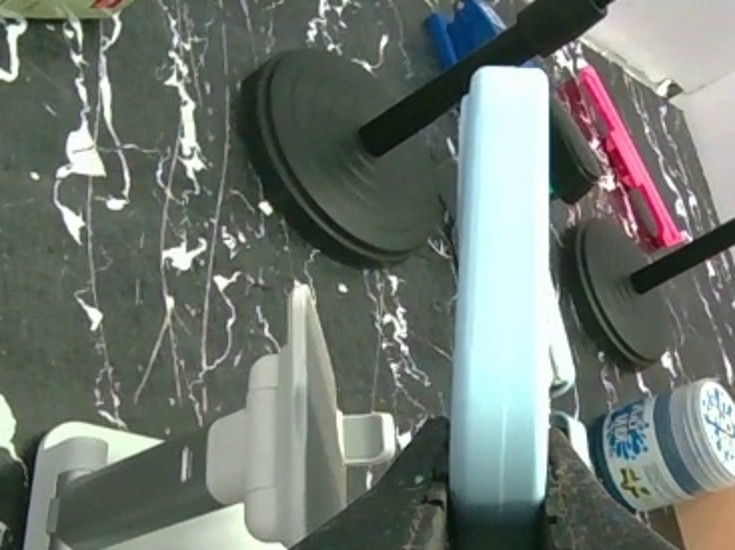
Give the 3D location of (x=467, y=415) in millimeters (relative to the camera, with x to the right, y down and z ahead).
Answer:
(13, 17, 106)

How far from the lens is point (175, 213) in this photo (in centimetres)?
34.8

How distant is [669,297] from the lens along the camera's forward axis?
26.56 inches

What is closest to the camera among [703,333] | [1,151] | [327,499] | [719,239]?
[327,499]

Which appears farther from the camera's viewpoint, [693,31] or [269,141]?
[693,31]

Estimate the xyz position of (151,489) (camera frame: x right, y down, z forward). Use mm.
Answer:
(-53, 54, 223)

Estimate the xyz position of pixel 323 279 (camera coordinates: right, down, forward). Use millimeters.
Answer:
(-18, 2, 392)

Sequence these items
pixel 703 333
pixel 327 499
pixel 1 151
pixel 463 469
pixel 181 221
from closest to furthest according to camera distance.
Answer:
1. pixel 463 469
2. pixel 327 499
3. pixel 1 151
4. pixel 181 221
5. pixel 703 333

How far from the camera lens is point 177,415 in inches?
12.23

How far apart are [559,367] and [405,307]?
0.304 feet

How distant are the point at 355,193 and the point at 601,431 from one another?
0.22 meters

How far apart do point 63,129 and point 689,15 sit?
659mm

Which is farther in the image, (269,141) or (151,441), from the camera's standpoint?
(269,141)

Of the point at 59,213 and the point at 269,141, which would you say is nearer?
the point at 59,213

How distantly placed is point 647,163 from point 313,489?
2.143ft

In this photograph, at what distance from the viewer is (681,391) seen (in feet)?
1.56

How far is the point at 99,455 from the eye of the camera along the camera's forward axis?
0.26 metres

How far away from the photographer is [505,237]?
116 mm

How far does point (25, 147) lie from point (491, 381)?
0.25 meters

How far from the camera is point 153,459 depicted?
0.23 metres

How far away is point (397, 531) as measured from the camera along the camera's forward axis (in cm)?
9.4

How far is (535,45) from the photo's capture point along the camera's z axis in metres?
0.36

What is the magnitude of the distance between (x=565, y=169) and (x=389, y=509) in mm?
423
